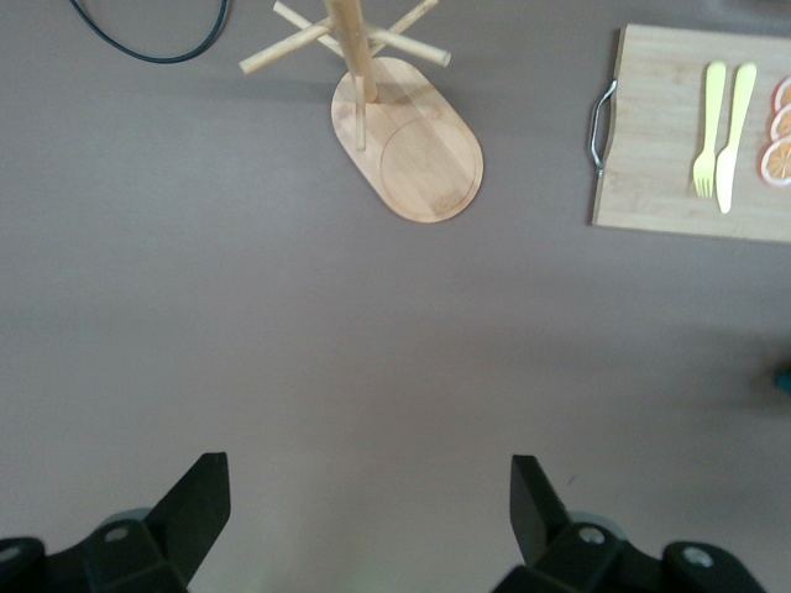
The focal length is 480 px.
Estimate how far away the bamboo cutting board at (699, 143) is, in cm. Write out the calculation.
Real span ≈ 24.0 cm
Edges: (691, 234), (710, 32)
Span in the image = √((710 − 691)² + (234 − 32)²) = 203 px
Distance = focal length × real span ÷ span in the image = 480 × 24.0 ÷ 203 = 56.7 cm
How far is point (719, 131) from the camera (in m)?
0.584
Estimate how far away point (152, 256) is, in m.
0.629
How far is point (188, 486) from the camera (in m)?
0.127
